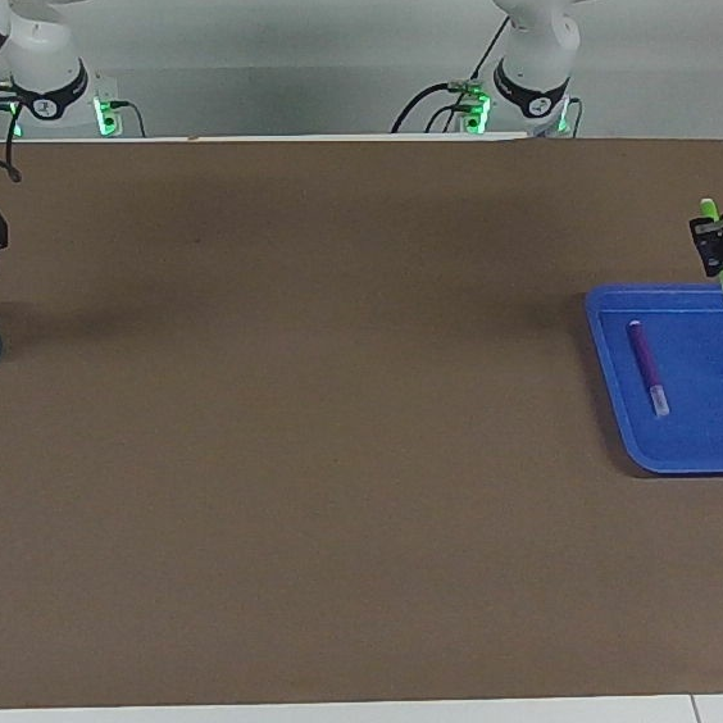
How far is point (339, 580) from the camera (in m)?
0.86
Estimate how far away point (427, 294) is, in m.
1.08
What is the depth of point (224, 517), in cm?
89.6
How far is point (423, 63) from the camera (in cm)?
191.8
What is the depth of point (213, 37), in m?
1.84
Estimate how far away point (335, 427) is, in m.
0.96
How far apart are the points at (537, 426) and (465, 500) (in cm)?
13.8
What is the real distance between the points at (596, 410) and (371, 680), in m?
0.42
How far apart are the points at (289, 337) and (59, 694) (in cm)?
47.9
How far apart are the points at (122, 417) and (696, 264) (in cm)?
81.5
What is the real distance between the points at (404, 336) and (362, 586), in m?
0.33
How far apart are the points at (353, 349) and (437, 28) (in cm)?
110.0
